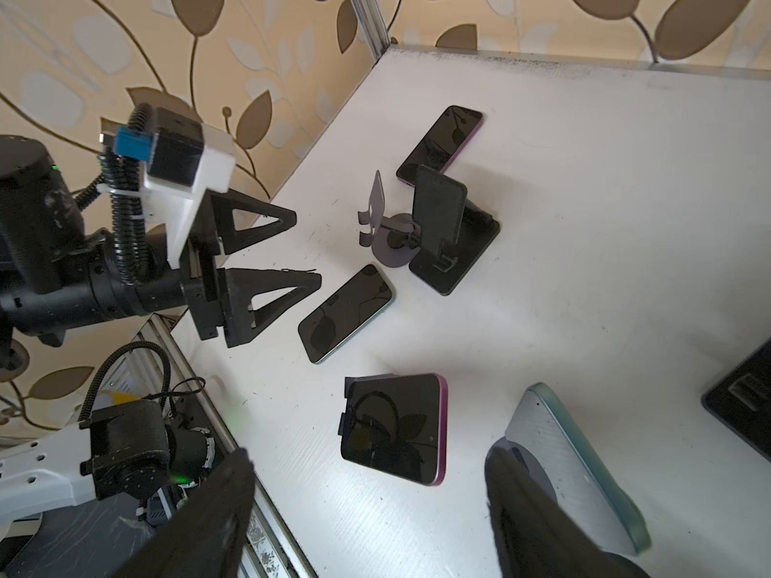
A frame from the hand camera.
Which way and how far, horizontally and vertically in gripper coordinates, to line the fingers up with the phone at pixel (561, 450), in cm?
9.7 cm to the right; 5.6 cm down
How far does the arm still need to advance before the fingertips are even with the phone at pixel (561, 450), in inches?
around 1.9 in
